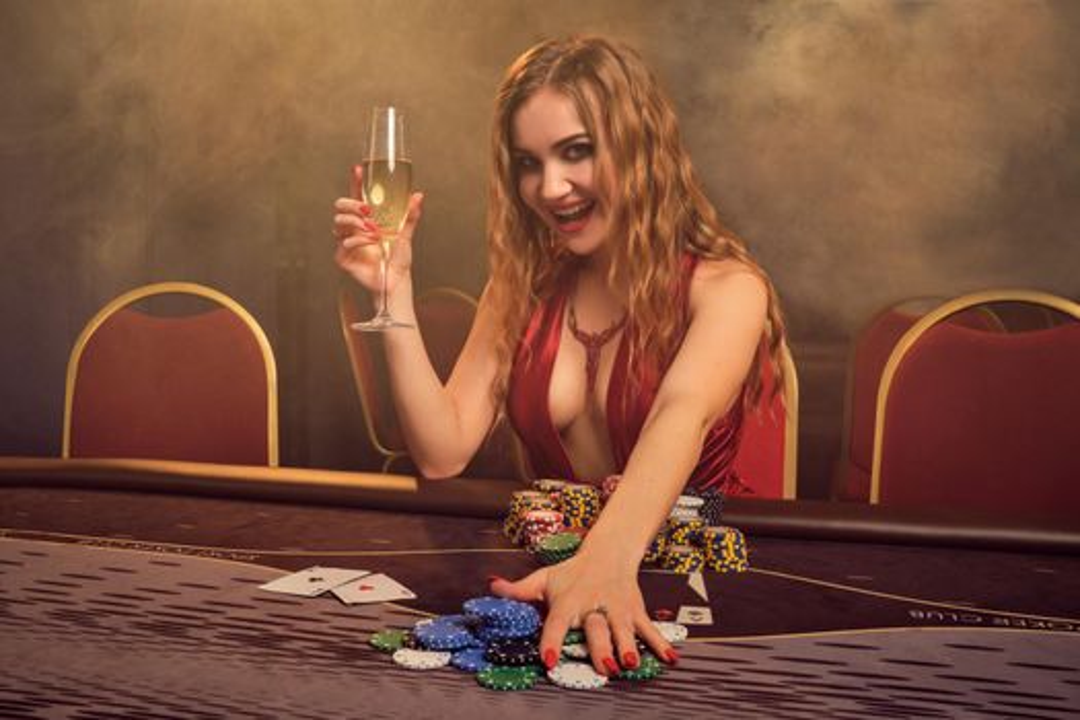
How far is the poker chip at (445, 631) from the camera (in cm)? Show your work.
Endpoints: (413, 637), (474, 633)
Actual size ≈ 5.3 cm
Size in pixels = √((474 − 413)² + (637 − 633)²) = 61 px
Focal length ≈ 1070 px
Depth = focal length × actual size ÷ size in pixels = 1070 × 5.3 ÷ 61 = 93.0 cm
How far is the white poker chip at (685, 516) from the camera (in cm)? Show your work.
Endpoints: (668, 516), (702, 518)
Actual size ≈ 4.1 cm
Size in pixels = √((702 − 668)² + (518 − 516)²) = 34 px
Depth = focal length × actual size ÷ size in pixels = 1070 × 4.1 ÷ 34 = 129.0 cm
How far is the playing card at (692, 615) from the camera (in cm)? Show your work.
Endpoints: (676, 615), (712, 617)
Actual size ≈ 3.6 cm
Size in pixels = √((712 − 676)² + (617 − 615)²) = 36 px
Depth = focal length × actual size ÷ size in pixels = 1070 × 3.6 ÷ 36 = 107.0 cm
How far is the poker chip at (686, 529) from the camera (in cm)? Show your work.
Endpoints: (663, 527), (708, 530)
Actual size ≈ 5.2 cm
Size in pixels = √((708 − 663)² + (530 − 527)²) = 45 px
Depth = focal length × actual size ÷ size in pixels = 1070 × 5.2 ÷ 45 = 123.6 cm
